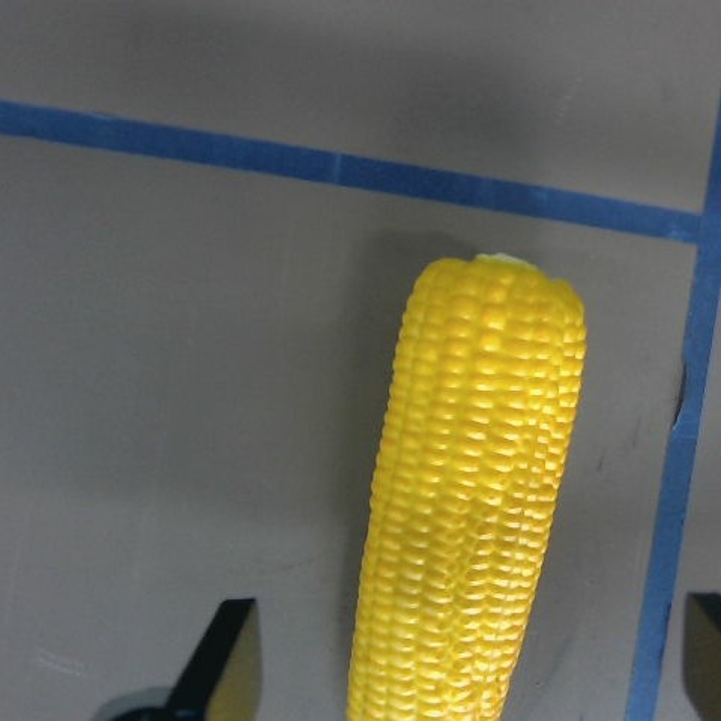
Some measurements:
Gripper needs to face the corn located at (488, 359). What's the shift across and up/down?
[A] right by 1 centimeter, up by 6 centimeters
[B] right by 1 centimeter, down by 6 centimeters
A
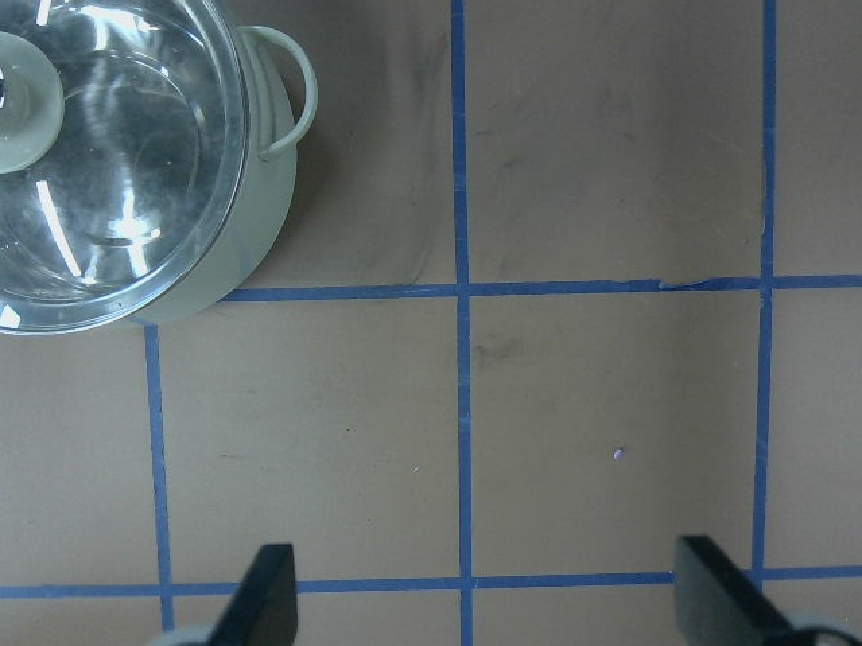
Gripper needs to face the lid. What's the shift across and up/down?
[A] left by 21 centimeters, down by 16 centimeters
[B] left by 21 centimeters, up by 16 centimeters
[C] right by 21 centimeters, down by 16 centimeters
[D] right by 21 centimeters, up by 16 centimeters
B
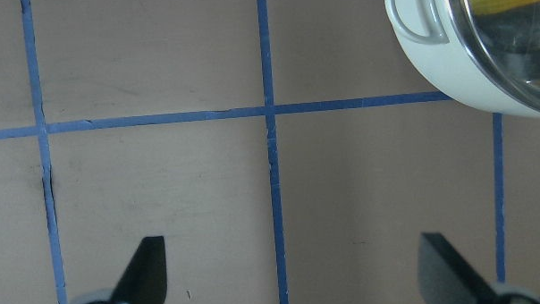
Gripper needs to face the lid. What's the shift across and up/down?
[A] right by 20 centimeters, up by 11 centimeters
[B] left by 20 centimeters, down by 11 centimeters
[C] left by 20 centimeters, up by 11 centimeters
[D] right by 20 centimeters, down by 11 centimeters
A
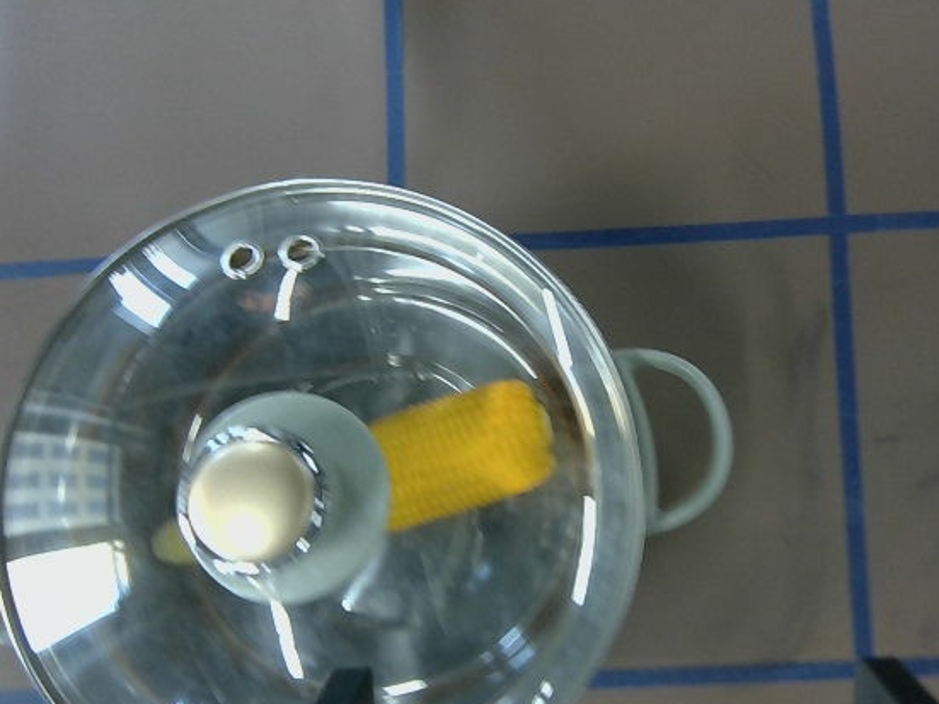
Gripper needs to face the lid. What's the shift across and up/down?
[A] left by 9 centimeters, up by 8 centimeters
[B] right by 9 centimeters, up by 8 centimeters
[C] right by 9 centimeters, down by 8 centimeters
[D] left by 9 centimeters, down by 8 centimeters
A
